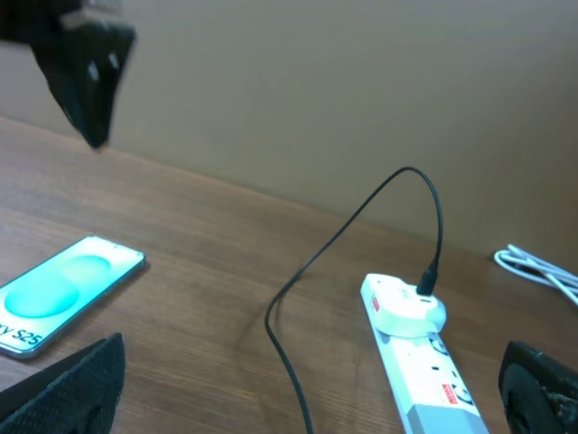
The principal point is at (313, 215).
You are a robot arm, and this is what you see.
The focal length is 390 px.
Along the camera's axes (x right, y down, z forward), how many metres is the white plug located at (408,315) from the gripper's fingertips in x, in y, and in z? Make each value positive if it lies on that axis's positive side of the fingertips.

(0.089, 0.057, 0.266)

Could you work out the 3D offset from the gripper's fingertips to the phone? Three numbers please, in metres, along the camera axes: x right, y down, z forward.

(-0.223, 0.041, 0.201)

